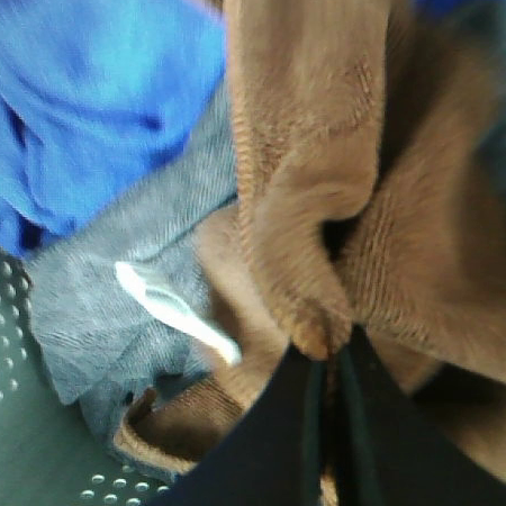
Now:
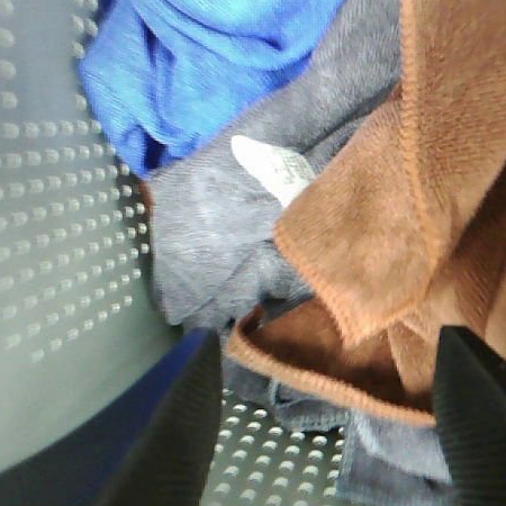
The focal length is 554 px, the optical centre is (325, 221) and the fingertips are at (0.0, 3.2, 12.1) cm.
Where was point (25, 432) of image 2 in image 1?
out of view
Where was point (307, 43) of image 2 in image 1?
[185, 122]
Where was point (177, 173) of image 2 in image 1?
[52, 259]
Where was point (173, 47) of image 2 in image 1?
[42, 133]
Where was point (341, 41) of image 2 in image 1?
[216, 122]
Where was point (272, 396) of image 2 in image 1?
[172, 477]
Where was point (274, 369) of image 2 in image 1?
[164, 462]
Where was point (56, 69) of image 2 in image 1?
out of view
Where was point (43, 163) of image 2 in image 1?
out of view
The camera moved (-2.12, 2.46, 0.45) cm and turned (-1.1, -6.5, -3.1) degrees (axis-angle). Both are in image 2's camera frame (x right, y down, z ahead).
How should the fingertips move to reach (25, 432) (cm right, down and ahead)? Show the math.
In image 1: out of view, so can't triangulate
Depth ≈ 19.8 cm
Right of the camera = (x − centre x) × depth ÷ focal length = (25 − 325) × 19.8 ÷ 554 = -10.7 cm
Down from the camera = (y − centre y) × depth ÷ focal length = (432 − 221) × 19.8 ÷ 554 = 7.5 cm
Offset = (right, down, depth) − fingertips = (-10.7, 7.5, 19.8) − (0.0, 3.2, 12.1) = (-10.7, 4.3, 7.7) cm
Would the fingertips close on that exact spot? no
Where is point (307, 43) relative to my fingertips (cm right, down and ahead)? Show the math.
In image 1: (185, 122)
Lens distortion: small
Without the rotation = (185, 122) rotated by (1.1, 6.5, 3.1) degrees = (256, 108)
Parallax in y = 108 − 43 = 65 px
Pixels from centre = 108 − 221 = -113 px
Depth = (focal length × move down − pixels from centre × move ahead) ÷ parallax = (554 × 2.46 − (-113) × 0.45) ÷ 65 = (1362.84 − (-50.85)) ÷ 65 = 1413.69 ÷ 65 = 21.7 cm
Right of the camera = (x − centre x) × depth ÷ focal length = (307 − 325) × 21.7 ÷ 554 = -0.7 cm
Down from the camera = (y − centre y) × depth ÷ focal length = (43 − 221) × 21.7 ÷ 554 = -7.0 cm
Offset = (right, down, depth) − fingertips = (-0.7, -7.0, 21.7) − (0.0, 3.2, 12.1) = (-0.7, -10.2, 9.6) cm
Would the fingertips close on that exact spot? no
